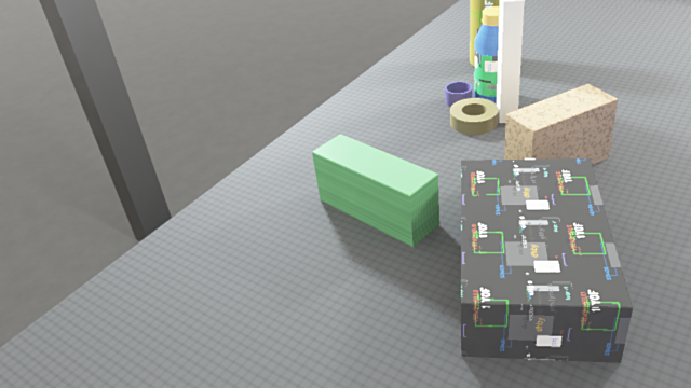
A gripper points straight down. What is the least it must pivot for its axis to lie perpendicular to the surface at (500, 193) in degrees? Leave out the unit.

0

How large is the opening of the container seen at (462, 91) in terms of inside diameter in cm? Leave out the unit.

3.2

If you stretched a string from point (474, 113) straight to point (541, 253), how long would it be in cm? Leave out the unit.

34.7

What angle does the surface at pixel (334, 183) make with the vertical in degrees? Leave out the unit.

0

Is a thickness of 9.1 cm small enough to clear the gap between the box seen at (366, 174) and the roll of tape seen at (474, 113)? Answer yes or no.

yes

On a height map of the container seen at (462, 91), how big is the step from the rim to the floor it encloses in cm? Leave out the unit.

2.0

